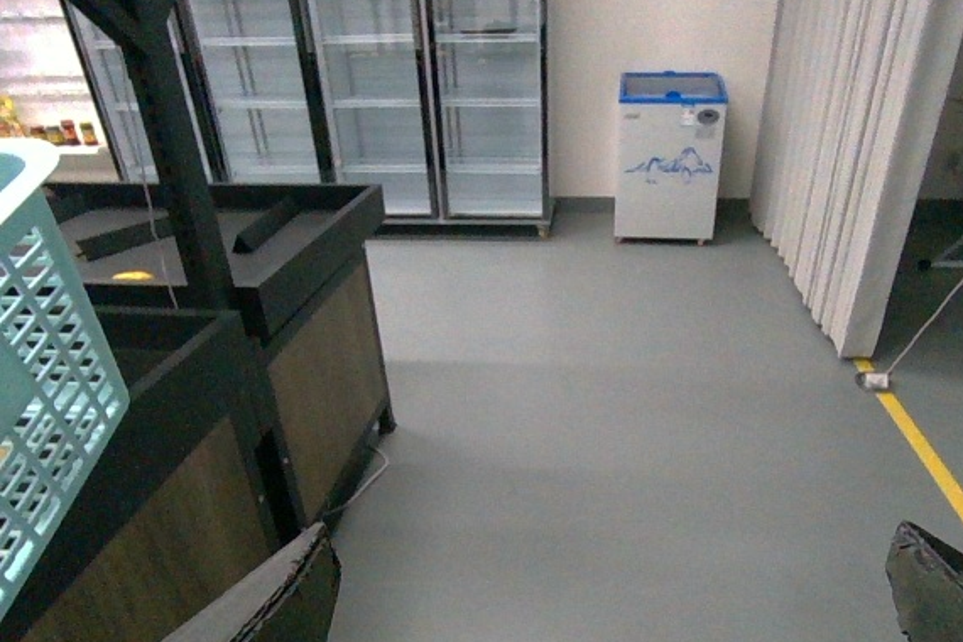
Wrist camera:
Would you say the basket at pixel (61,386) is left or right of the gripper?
Left

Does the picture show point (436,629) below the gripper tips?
Yes

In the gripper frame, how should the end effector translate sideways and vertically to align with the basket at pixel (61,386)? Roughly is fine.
Left: 0.29 m, down: 0.13 m

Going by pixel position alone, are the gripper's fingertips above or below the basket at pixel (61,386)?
Below

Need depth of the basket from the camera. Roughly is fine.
About 0.39 m

